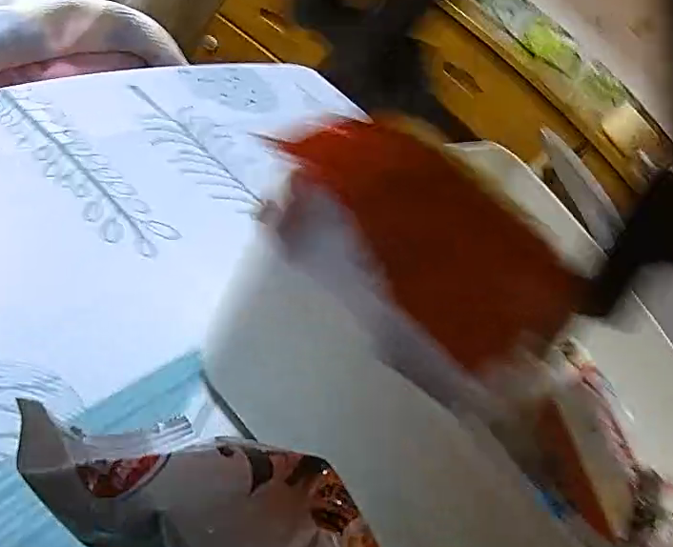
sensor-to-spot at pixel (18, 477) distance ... 158 mm
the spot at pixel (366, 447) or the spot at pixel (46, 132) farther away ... The spot at pixel (46, 132)
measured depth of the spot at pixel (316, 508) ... 106 mm
